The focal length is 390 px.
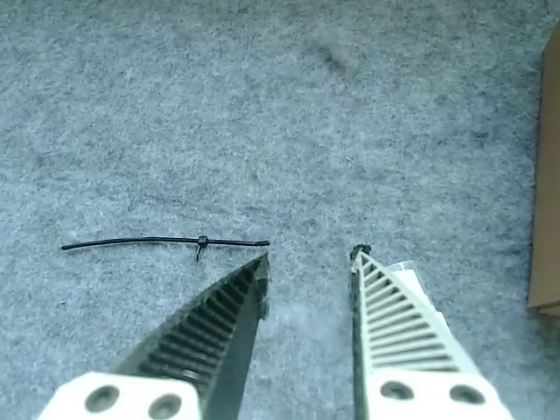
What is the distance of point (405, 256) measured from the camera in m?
0.190

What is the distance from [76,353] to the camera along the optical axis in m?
0.190

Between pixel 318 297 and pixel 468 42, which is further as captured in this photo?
pixel 468 42

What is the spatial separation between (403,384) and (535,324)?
0.437 ft

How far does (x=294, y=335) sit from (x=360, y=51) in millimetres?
167

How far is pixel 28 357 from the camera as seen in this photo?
19.2 centimetres

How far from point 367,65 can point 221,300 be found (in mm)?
178

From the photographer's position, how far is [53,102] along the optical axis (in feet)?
0.809

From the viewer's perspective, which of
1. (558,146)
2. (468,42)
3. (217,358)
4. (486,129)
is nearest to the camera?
(217,358)

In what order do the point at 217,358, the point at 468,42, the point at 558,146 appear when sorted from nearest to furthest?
the point at 217,358, the point at 558,146, the point at 468,42

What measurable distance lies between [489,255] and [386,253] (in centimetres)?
4.7

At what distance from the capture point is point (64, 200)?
221 millimetres

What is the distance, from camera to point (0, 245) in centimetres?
21.6

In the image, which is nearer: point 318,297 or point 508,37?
point 318,297

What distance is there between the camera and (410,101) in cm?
22.0

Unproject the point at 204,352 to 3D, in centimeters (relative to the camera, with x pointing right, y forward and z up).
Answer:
(-1.7, 9.2, -3.3)

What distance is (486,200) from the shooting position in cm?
19.6

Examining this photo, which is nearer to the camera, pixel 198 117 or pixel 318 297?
pixel 318 297

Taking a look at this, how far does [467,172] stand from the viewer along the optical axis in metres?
0.202

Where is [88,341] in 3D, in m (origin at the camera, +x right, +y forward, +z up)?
(-0.092, 0.192, -0.064)

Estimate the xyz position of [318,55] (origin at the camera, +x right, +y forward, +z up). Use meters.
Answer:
(0.024, 0.238, 0.092)

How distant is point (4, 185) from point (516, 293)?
0.906 feet

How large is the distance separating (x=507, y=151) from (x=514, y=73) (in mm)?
50
